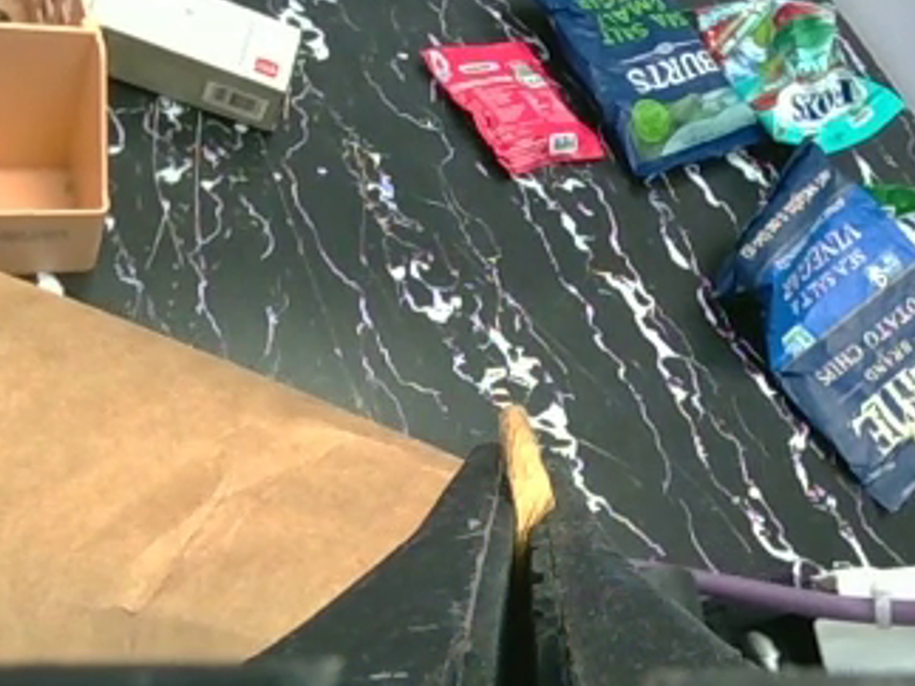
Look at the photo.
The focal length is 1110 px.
1. Is the teal snack packet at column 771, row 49 narrow enough to grasp if the fingers open to 11 cm?
yep
2. To be horizontally centred in the wrist-camera photo, does the teal snack packet need to move right or left?
left
